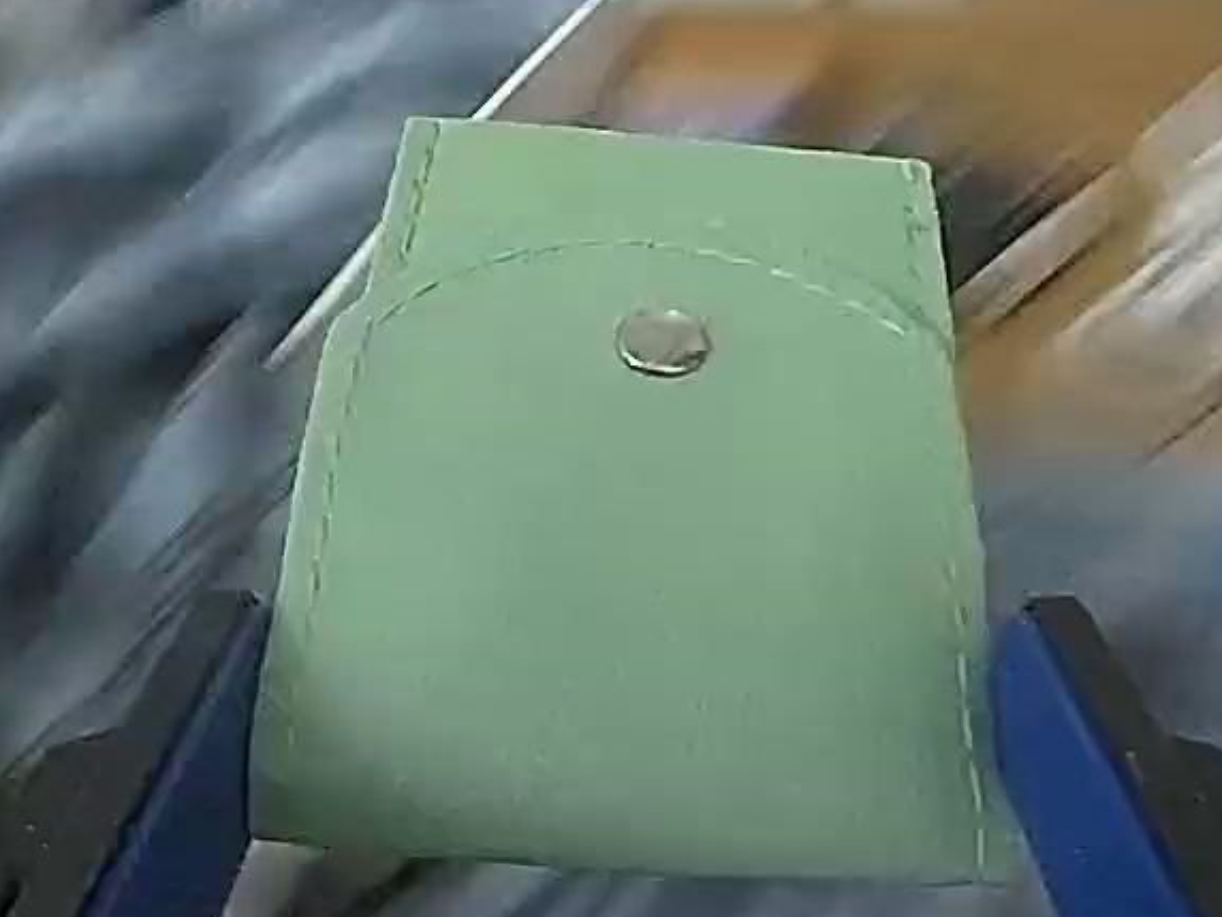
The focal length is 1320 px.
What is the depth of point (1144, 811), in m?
0.084
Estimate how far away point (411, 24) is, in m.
0.459
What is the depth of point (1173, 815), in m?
0.083
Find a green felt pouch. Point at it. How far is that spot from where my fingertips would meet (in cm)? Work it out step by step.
Where the fingertips would meet: at (635, 636), depth ≈ 12.9 cm
Green felt pouch: at (612, 597), depth ≈ 12.4 cm
Forward = object depth - fingertip depth = 12.4 - 12.9 = -0.5 cm
Right of the fingertips ≈ -0.2 cm
Down from the fingertips ≈ -0.5 cm
Distance = sqrt(forward^2 + right^2 + down^2) = sqrt((-0.5)^2 + (-0.2)^2 + (-0.5)^2) = 0.7 cm
